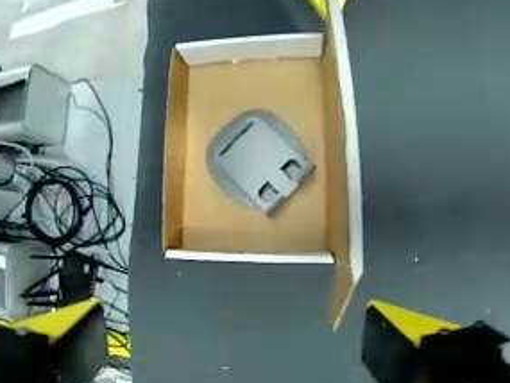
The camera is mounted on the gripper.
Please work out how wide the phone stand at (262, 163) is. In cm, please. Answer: ~8.8 centimetres
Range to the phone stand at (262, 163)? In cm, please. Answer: ~33.2 centimetres
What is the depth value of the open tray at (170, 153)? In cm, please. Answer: ~34.4 centimetres
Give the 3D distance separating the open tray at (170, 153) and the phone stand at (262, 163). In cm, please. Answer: ~8.4 centimetres
